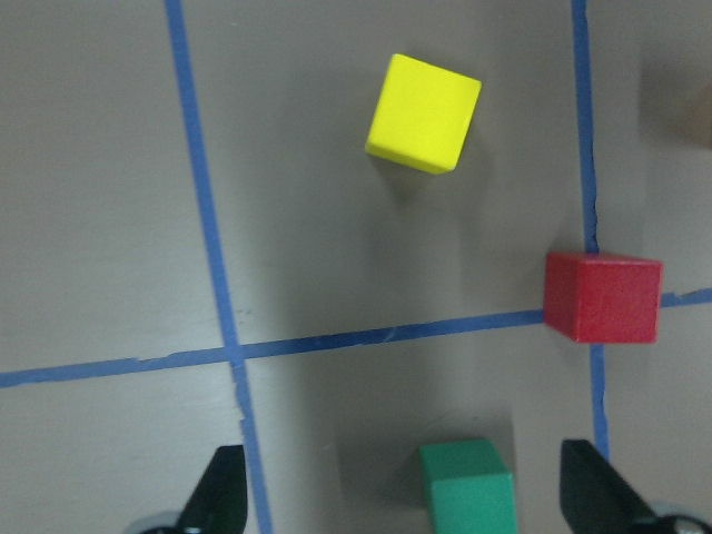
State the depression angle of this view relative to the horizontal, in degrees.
82

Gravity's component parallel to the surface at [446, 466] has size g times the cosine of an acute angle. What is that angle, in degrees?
0

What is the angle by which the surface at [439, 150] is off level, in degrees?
1

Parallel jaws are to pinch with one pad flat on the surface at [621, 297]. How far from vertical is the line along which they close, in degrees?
0

